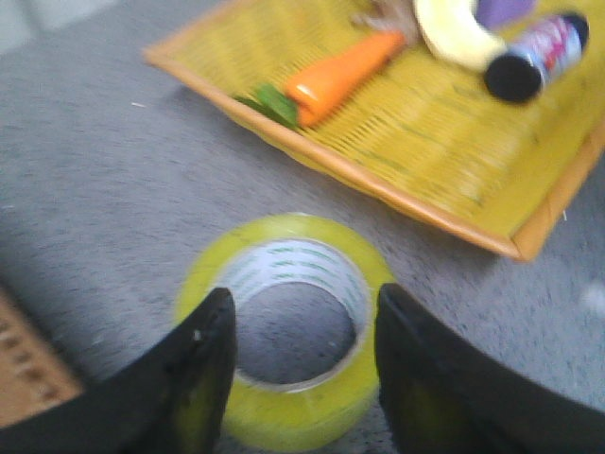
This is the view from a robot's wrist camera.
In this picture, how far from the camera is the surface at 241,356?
26.5 centimetres
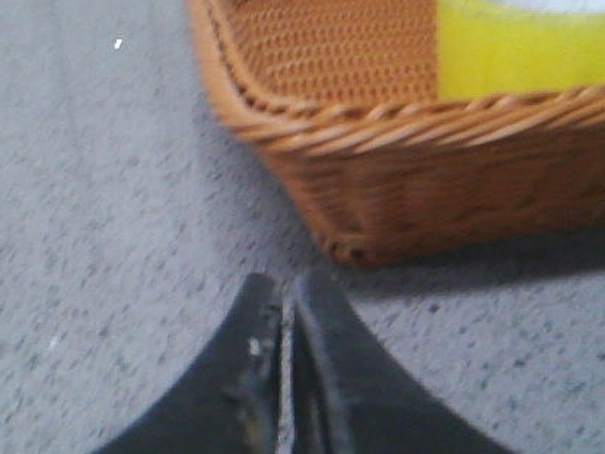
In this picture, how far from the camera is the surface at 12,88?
38.0 centimetres
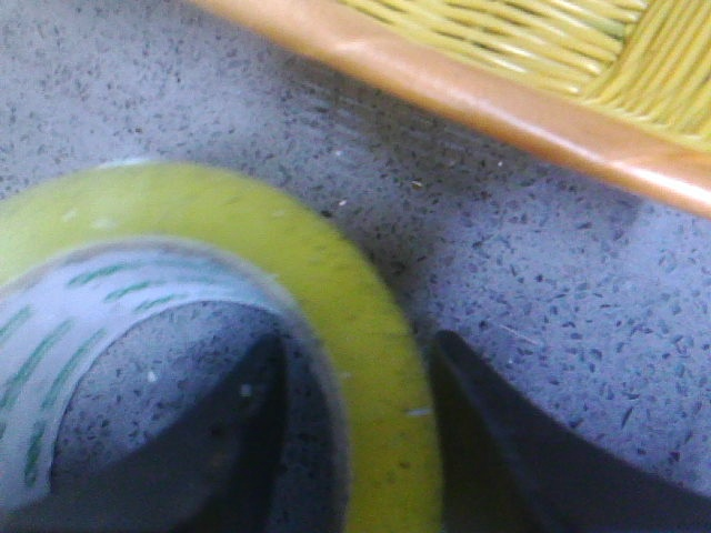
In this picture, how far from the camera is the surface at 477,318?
13.5 centimetres
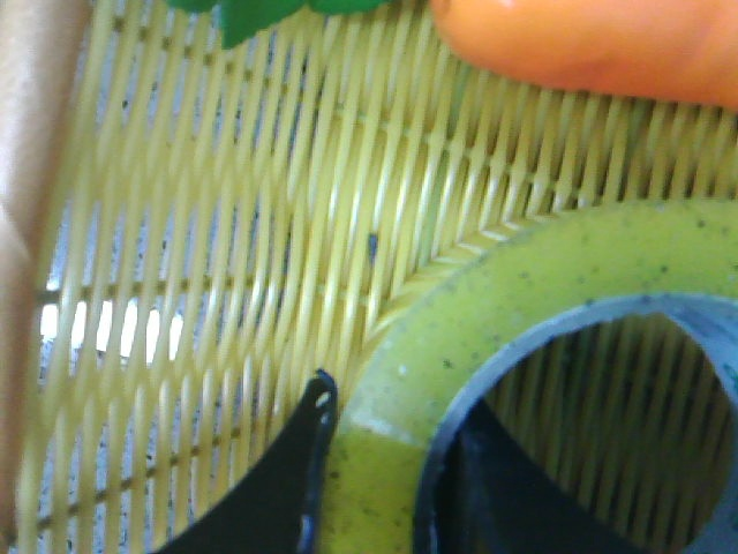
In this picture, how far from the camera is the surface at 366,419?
8.1 centimetres
